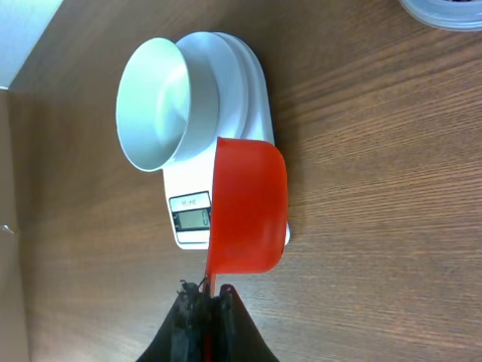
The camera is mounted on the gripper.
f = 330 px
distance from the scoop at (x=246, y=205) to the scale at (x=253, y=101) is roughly 21.1 centimetres
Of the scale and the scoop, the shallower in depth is the scoop.
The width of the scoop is 2.4 centimetres.
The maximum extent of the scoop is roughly 4.3 centimetres.
